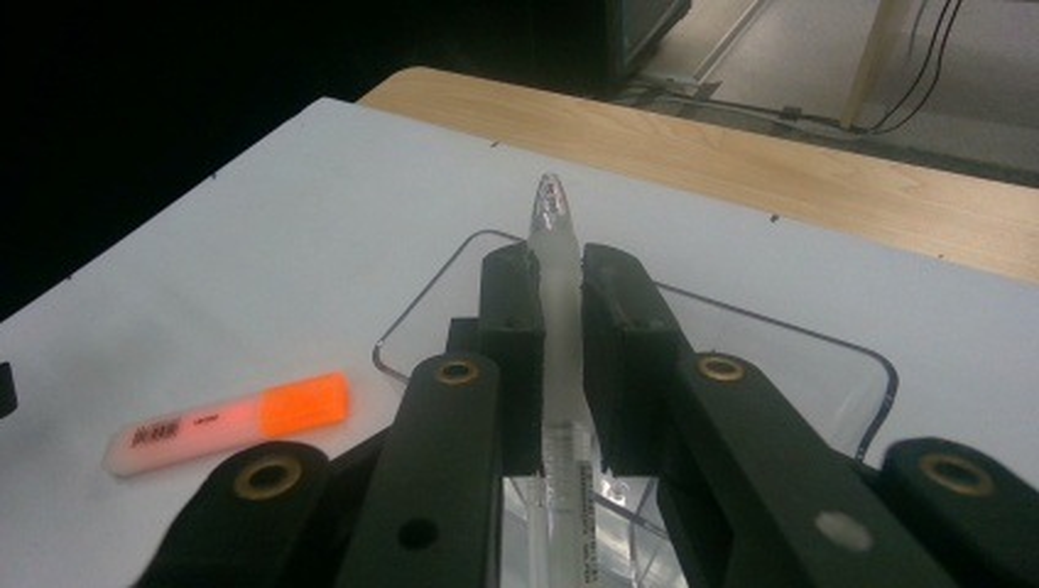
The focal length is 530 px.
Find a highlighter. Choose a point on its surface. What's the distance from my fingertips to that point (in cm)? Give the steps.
Where the fingertips would meet: pixel (560, 334), depth ~ 11.2 cm
Highlighter: pixel (231, 425), depth ~ 25.4 cm
Forward = object depth - fingertip depth = 25.4 - 11.2 = 14.2 cm
Right of the fingertips ~ -14.6 cm
Down from the fingertips ~ 5.4 cm
Distance = sqrt(forward**2 + right**2 + down**2) = sqrt(14.2**2 + (-14.6)**2 + 5.4**2) = 21.1 cm
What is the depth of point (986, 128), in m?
1.311
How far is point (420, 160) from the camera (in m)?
0.396
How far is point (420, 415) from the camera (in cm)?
6.7
